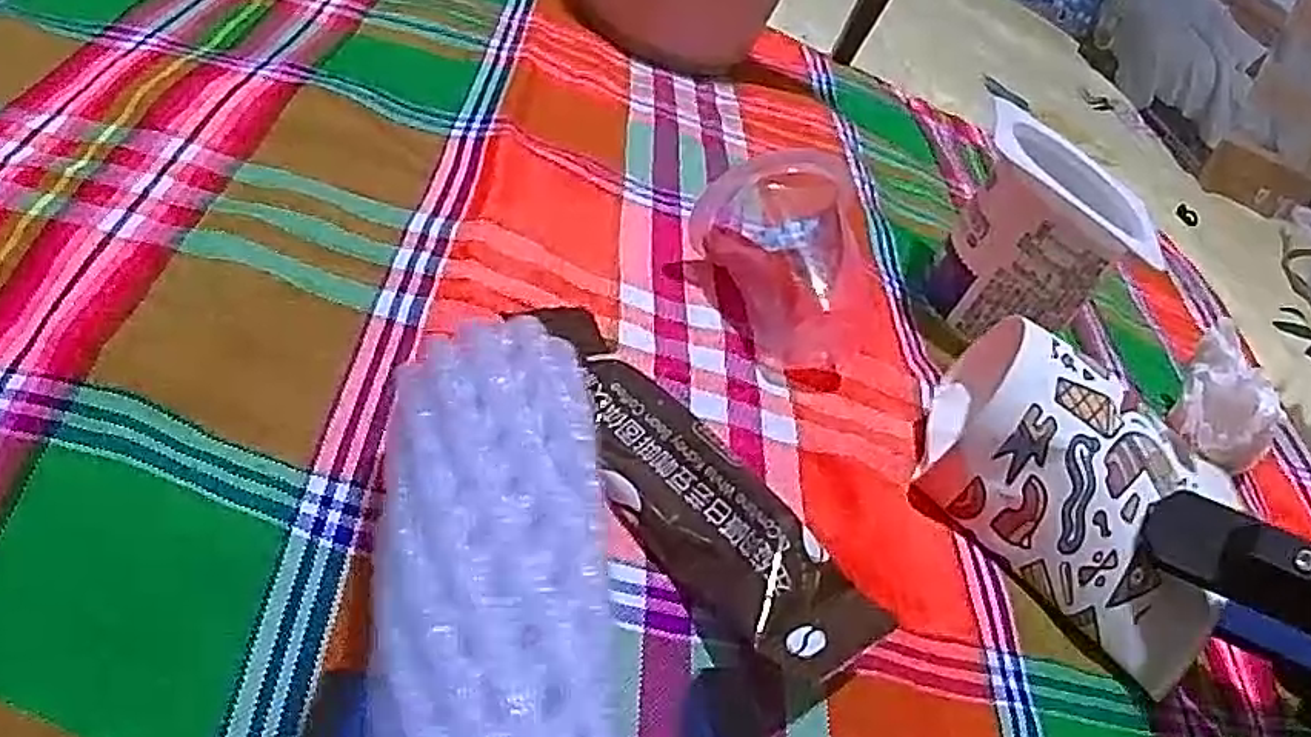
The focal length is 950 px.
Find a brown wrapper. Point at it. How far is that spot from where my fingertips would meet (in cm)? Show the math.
Where the fingertips would meet: at (534, 695), depth ≈ 13.1 cm
Brown wrapper: at (703, 519), depth ≈ 16.3 cm
Ahead = object depth - fingertip depth = 16.3 - 13.1 = 3.2 cm
Right of the fingertips ≈ 2.9 cm
Down from the fingertips ≈ -2.2 cm
Distance = sqrt(ahead^2 + right^2 + down^2) = sqrt(3.2^2 + 2.9^2 + (-2.2)^2) = 4.8 cm
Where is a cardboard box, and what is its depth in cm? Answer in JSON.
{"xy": [1259, 11], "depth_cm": 91.8}
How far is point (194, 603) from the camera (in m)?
0.13
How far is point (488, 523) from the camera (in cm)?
12.2
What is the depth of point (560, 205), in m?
0.23
